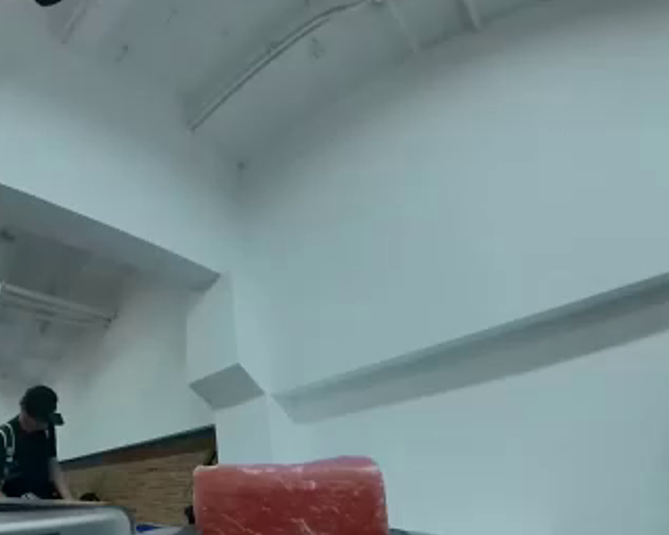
Q: depth of the surface at (42, 154)
A) 1.05 meters
B) 1.81 meters
A: A
Q: depth of the surface at (105, 485)
A) 2.21 meters
B) 4.24 meters
C) 8.13 meters
D) 1.15 meters
A: A
Q: depth of the surface at (571, 525)
A) 0.33 meters
B) 0.71 meters
C) 0.15 meters
D) 0.07 meters
A: B
Q: depth of the surface at (193, 147)
A) 1.93 meters
B) 1.04 meters
A: A
Q: depth of the surface at (93, 408)
A) 0.39 meters
B) 2.55 meters
C) 1.36 meters
D) 0.73 meters
A: B
Q: depth of the surface at (447, 364)
A) 1.20 meters
B) 0.78 meters
A: A
